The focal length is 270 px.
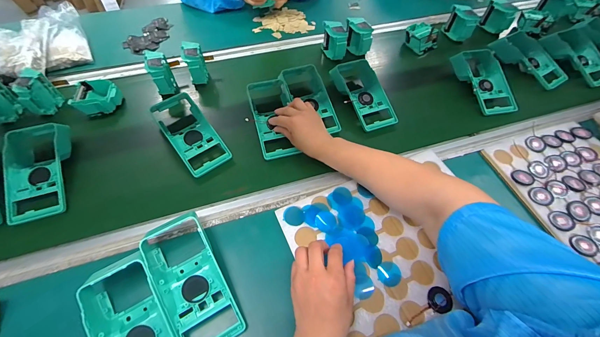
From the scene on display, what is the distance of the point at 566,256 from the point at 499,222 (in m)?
0.06

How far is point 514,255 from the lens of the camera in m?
0.26

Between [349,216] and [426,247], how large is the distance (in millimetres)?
127

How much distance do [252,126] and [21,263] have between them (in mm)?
427

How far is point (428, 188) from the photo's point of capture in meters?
0.37

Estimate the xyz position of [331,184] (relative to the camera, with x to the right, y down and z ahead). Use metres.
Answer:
(0.057, 0.029, 0.488)

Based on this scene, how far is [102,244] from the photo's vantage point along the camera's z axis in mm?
433

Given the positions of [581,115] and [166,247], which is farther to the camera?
[581,115]

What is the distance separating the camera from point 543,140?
559mm

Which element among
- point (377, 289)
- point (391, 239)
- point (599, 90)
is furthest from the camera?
point (599, 90)

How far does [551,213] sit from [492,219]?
0.919ft

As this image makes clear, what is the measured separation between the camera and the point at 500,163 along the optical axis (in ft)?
1.73

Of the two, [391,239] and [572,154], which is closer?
[391,239]

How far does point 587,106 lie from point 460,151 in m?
0.37

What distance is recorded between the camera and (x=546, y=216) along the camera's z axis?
1.534 ft

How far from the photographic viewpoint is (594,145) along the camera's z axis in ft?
1.84

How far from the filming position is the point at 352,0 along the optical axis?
1058 millimetres

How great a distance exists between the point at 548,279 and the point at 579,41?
34.70 inches

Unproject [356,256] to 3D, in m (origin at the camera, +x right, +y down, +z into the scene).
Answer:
(0.085, 0.133, 0.405)

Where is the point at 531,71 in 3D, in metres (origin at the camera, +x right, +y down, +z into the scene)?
(0.601, -0.252, 0.698)

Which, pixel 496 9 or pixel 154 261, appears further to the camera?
pixel 496 9

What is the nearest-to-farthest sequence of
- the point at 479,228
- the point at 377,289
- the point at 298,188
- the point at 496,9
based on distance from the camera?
1. the point at 479,228
2. the point at 377,289
3. the point at 298,188
4. the point at 496,9

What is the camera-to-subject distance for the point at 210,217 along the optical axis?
0.45 metres
